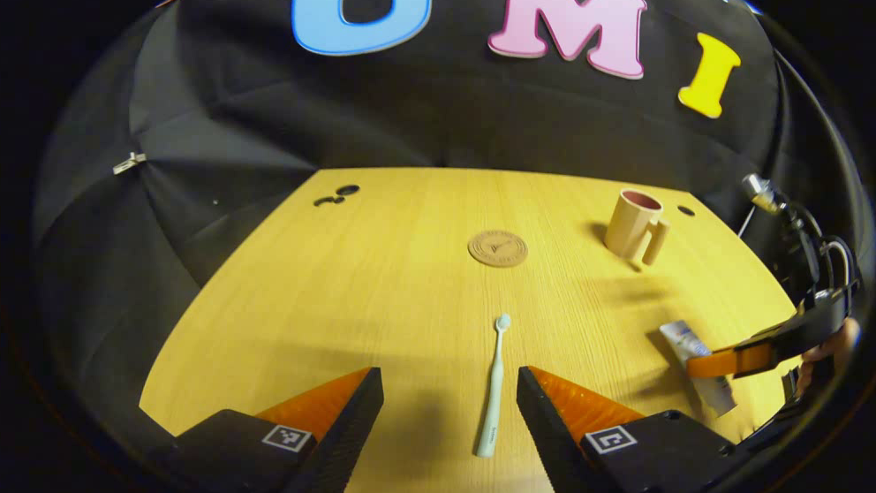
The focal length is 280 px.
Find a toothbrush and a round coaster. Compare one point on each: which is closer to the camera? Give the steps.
Toothbrush: at (486, 447), depth ≈ 17.7 cm
Round coaster: at (498, 248), depth ≈ 41.6 cm
Compare the depths: 17.7 < 41.6
Closer: toothbrush
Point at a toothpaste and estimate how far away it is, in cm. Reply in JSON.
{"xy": [675, 332], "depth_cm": 24.7}
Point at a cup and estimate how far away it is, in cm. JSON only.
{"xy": [639, 229], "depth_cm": 36.1}
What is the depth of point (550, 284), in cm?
35.5
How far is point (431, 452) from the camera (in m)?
0.176
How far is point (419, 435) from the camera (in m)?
0.191
